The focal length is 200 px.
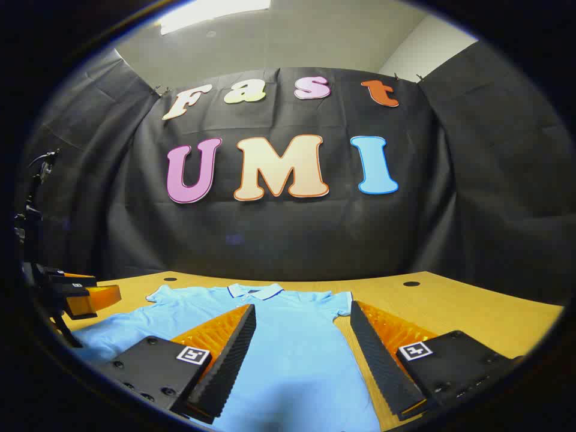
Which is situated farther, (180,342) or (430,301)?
(430,301)

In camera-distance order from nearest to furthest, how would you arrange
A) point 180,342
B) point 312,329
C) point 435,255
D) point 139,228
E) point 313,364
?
point 180,342
point 313,364
point 312,329
point 435,255
point 139,228

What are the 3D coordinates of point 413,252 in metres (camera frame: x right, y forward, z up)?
(0.505, 0.649, -0.169)

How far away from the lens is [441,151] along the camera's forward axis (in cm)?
62.8

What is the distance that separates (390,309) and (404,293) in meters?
0.122

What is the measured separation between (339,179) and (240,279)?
593mm

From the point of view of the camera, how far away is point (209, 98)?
80.1 centimetres

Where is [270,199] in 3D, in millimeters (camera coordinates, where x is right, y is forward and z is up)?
(-67, 723, 71)

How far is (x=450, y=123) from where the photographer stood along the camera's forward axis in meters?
0.557

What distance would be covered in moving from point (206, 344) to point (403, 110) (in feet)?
3.625

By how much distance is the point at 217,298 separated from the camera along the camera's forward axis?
0.460 meters

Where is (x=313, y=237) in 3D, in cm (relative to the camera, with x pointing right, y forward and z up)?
(9.3, 69.7, -8.9)

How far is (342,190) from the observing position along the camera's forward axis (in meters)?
0.699

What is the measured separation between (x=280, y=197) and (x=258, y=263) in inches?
11.65

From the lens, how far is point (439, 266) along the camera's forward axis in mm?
617

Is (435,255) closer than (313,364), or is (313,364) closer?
(313,364)

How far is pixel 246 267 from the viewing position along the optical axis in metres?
0.721

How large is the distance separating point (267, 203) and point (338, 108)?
1.966 ft

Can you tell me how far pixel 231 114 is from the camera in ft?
2.541

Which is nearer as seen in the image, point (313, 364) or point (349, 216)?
point (313, 364)

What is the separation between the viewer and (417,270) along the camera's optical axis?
2.117 ft

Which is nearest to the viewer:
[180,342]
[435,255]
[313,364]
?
[180,342]

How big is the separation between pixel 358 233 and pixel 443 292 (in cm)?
39.3
